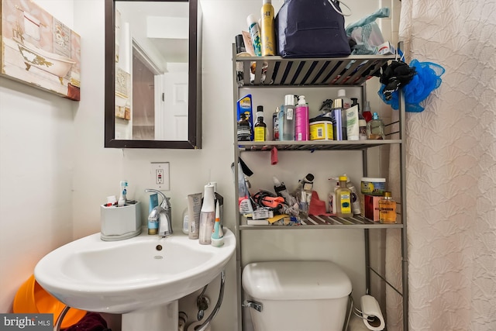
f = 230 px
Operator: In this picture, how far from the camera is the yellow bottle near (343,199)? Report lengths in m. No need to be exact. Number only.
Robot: 0.95
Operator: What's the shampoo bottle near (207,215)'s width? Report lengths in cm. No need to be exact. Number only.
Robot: 6
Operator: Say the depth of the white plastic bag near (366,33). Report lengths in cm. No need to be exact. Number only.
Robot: 86
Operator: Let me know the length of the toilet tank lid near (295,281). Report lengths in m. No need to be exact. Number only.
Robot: 0.42
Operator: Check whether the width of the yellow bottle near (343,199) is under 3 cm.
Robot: no
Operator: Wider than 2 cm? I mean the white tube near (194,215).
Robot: yes
